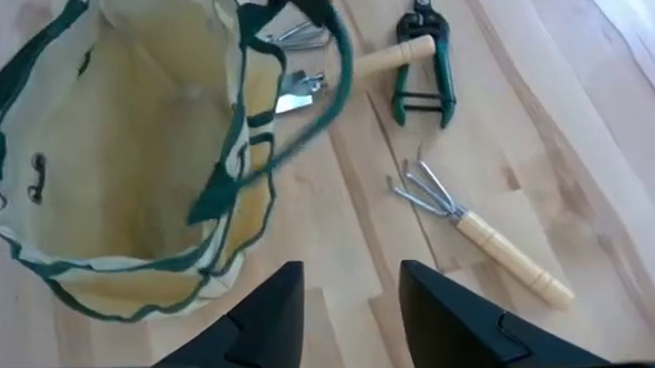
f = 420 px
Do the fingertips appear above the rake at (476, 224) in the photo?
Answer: no
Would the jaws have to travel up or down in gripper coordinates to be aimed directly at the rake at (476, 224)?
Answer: down
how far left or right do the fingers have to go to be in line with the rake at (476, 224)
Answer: 10.5 cm to the right
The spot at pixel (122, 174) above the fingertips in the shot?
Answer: yes
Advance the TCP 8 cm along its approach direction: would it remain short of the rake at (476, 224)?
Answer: yes
